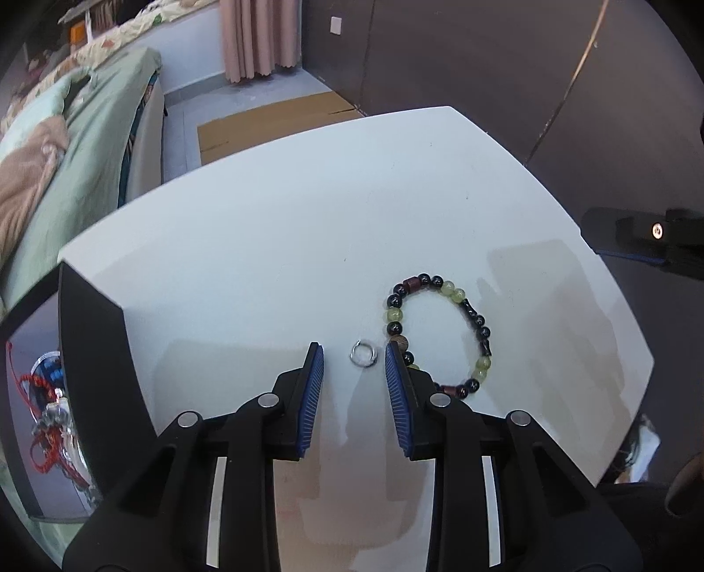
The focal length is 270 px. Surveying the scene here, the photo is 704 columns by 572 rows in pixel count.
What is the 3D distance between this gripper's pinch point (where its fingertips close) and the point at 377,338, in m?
0.015

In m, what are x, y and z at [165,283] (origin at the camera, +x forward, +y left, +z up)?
(0.135, 0.113, 0.000)

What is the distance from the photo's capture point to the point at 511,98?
438mm

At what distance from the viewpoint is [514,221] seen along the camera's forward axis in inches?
7.09

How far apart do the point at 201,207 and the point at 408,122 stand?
201 millimetres

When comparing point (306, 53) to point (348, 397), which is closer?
point (348, 397)

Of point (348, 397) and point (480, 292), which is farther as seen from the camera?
point (480, 292)

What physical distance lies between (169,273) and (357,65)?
114.2 cm

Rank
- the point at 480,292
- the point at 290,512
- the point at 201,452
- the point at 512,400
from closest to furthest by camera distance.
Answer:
the point at 201,452
the point at 290,512
the point at 512,400
the point at 480,292

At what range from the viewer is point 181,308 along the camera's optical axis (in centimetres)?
13.0

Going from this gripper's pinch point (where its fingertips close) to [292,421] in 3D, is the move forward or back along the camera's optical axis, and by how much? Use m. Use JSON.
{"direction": "back", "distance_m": 0.059}

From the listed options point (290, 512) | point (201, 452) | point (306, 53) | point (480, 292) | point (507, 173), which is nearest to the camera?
point (201, 452)

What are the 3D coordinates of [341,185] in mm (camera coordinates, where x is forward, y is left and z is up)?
(179, 7, 68)

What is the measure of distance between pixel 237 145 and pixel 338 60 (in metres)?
0.628

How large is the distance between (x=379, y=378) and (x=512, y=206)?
0.172 meters

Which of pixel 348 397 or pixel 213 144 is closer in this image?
pixel 348 397

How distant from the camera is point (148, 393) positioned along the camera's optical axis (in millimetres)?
106

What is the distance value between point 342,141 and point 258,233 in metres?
0.111

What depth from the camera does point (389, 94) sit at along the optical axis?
800 millimetres

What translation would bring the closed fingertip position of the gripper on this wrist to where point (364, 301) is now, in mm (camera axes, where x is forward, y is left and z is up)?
(12, -7, 25)

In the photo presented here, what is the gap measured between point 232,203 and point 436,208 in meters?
0.140

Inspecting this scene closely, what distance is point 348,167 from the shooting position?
0.188m

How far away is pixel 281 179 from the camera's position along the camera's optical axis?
17.8 cm

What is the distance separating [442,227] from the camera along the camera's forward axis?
0.559 feet

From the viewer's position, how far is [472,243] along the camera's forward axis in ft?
0.547

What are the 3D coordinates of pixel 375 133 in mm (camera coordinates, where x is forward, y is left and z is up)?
(213, -21, 131)

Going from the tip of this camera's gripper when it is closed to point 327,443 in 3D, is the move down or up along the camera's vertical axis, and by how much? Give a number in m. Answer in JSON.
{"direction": "down", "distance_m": 0.039}
